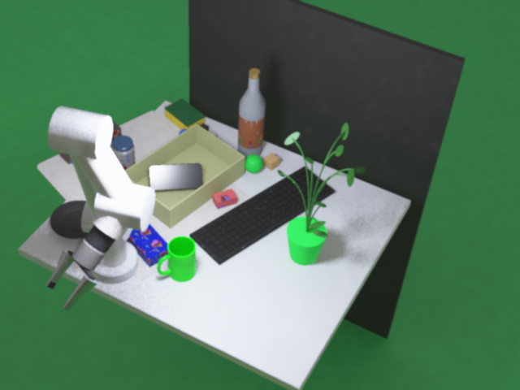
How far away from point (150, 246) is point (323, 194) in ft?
1.746

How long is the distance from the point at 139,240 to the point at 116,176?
0.494 m

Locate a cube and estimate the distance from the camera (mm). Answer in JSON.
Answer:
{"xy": [271, 162], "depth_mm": 2563}

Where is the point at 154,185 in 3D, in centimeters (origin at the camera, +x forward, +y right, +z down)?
(246.2, -29.9, -2.7)

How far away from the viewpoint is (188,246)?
2.273 metres

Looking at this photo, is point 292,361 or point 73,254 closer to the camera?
point 73,254

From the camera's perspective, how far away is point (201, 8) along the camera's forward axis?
8.788 ft

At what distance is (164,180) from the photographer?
97.12 inches

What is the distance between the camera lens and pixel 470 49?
15.037 ft

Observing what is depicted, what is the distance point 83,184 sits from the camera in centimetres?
197.3

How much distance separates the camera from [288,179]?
2.536 meters

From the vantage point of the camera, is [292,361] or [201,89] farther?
[201,89]

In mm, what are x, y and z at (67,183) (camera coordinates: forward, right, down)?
(2504, -555, -34)

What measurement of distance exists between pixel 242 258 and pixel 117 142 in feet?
1.661

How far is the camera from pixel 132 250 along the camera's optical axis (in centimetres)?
229.8

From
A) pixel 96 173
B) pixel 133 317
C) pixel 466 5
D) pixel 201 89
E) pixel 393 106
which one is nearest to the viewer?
pixel 96 173

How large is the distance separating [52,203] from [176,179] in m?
1.362

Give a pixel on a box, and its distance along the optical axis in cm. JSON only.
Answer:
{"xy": [224, 198], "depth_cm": 245.6}

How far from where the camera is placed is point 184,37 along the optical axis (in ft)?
14.840
